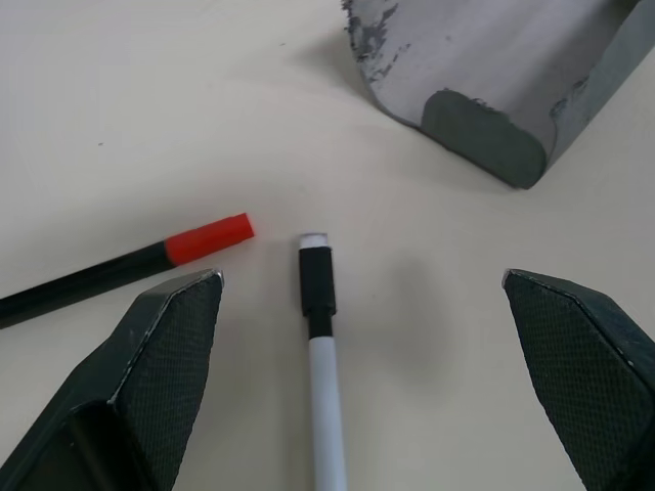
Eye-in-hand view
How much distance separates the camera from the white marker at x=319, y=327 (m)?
Measured from the camera, the white marker at x=319, y=327 is 0.134 m away.
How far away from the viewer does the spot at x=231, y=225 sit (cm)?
From where the picture was taken, the spot at x=231, y=225 is about 15.5 cm away.
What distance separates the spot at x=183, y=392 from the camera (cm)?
The depth of the spot at x=183, y=392 is 7.6 cm.
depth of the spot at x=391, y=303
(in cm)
The estimated depth of the spot at x=391, y=303 from the camera is 14.5 cm.
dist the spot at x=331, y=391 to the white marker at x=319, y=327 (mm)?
Measured in 3D, the distance from the spot at x=331, y=391 to the white marker at x=319, y=327 is 20 mm.
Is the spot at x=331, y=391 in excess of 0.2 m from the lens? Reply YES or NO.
NO
